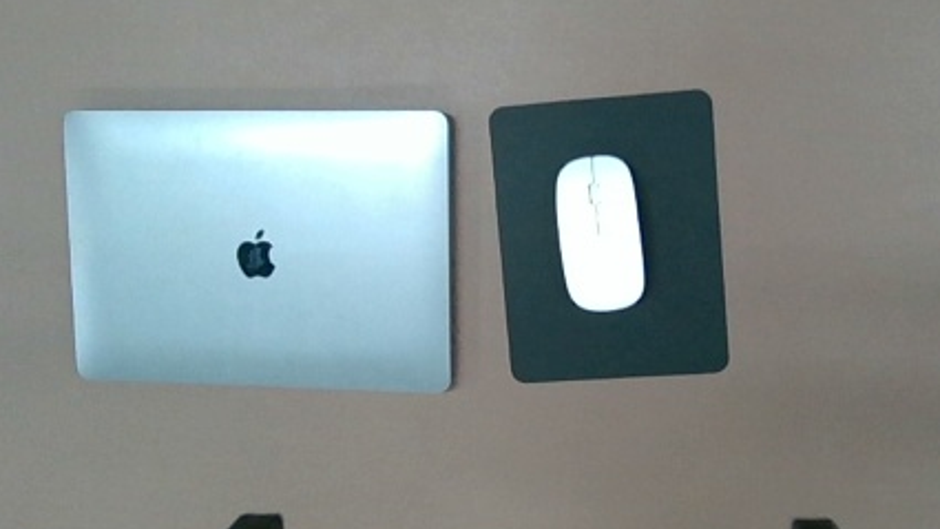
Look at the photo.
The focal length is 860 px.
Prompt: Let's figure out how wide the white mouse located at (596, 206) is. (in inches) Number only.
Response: 2.2

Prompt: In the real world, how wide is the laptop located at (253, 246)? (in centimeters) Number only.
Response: 20.9

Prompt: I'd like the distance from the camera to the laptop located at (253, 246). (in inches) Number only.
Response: 25.7

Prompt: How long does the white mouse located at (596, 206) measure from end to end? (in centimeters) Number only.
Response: 11.4

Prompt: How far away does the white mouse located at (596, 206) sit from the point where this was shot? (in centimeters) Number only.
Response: 61.4

